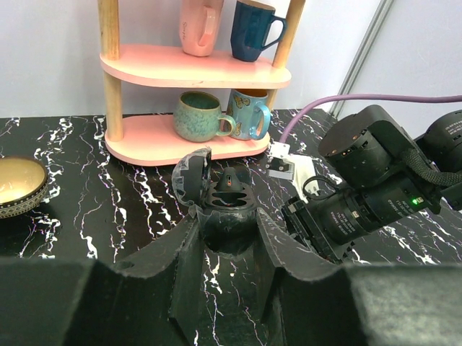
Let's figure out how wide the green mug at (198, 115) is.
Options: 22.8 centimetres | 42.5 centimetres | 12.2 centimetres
12.2 centimetres

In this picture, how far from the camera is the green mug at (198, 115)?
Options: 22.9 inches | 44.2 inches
22.9 inches

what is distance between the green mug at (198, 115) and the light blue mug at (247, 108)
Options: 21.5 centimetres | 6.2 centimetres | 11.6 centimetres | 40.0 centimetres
11.6 centimetres

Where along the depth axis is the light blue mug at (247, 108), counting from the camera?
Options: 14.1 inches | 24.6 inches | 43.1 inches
24.6 inches

